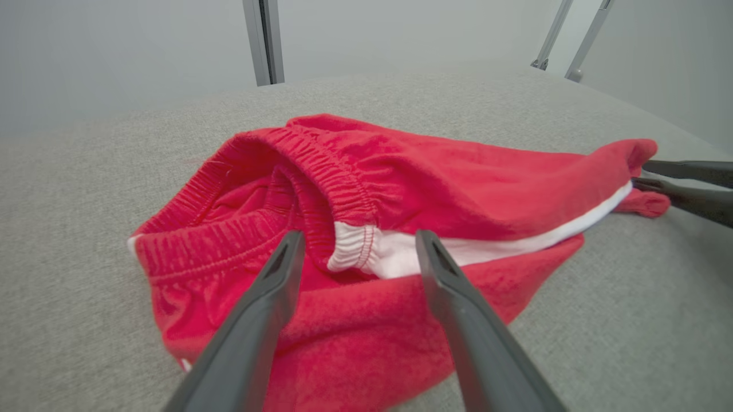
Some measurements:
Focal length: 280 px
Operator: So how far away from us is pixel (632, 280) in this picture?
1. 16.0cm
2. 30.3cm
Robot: 1
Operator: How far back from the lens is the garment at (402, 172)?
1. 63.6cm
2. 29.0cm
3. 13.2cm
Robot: 3
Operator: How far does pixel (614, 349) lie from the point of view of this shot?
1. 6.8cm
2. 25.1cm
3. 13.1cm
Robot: 3
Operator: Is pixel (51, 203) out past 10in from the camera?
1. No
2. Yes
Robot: 1
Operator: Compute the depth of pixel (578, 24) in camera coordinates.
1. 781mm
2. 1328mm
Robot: 1
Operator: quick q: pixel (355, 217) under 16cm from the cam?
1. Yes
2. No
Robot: 1
